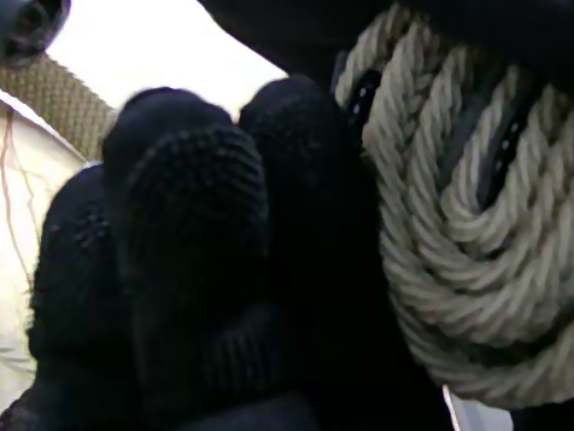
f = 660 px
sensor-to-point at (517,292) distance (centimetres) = 8
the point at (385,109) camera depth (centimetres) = 9
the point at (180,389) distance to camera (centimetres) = 8
